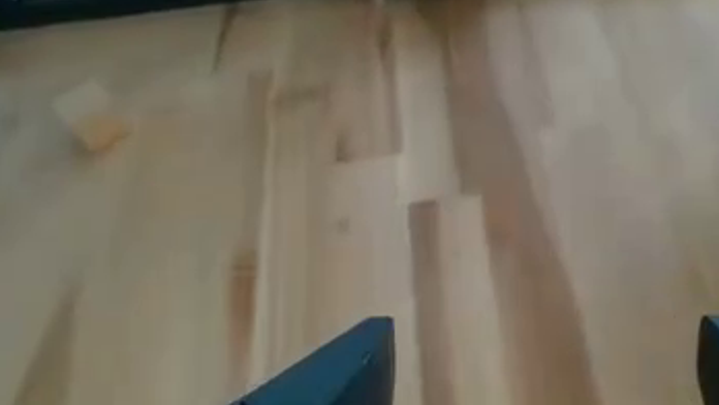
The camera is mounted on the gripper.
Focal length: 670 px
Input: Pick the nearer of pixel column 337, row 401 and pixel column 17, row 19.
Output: I'd say pixel column 337, row 401.
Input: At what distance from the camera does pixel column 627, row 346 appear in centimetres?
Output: About 32.6 centimeters from the camera.
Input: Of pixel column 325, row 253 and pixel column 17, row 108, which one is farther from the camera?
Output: Pixel column 17, row 108 is further.
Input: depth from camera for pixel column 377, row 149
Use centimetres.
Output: That's 44.1 centimeters.
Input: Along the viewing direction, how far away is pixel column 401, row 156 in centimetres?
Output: I'd say 43.3 centimeters.
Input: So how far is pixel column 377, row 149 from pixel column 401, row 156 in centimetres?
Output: approx 1.8 centimeters
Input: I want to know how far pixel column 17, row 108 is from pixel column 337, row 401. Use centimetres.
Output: It's about 51.4 centimeters.
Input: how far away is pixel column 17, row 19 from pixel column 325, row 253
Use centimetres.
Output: Close to 34.7 centimeters.
